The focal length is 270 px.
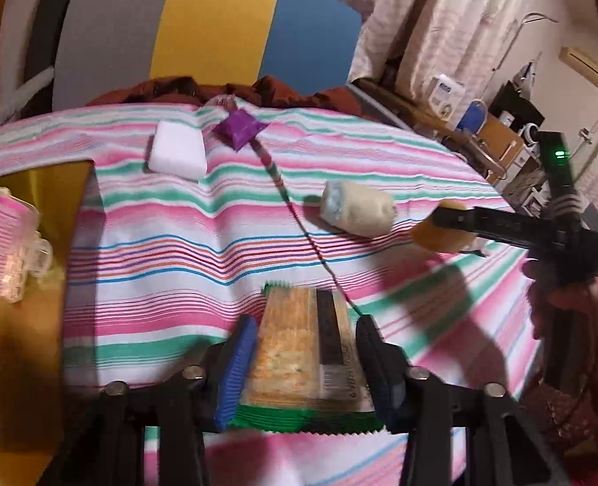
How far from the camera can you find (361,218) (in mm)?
235

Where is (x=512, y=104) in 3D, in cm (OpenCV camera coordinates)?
(187.9, -125.0, 159.5)

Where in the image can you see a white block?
(177, 152)

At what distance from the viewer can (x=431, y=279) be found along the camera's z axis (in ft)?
0.827

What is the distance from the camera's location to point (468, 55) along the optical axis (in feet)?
3.559

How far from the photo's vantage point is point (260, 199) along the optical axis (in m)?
0.248

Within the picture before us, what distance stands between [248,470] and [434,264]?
0.265 metres

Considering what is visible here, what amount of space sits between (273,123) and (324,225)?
20.4cm

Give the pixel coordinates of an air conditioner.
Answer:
(594, 69)

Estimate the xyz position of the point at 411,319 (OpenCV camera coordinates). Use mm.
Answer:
(92, 63, 202)

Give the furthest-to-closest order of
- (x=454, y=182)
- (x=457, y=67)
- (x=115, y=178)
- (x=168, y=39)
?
(x=457, y=67)
(x=168, y=39)
(x=454, y=182)
(x=115, y=178)

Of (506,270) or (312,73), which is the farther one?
(312,73)

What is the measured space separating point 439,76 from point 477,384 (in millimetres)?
1222

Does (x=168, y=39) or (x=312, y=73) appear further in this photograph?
(x=312, y=73)

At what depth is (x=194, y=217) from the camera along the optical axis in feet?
0.689

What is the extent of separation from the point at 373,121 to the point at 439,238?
406mm

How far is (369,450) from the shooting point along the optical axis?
124 mm

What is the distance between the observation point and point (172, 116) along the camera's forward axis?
32.6cm

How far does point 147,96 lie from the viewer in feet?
1.576
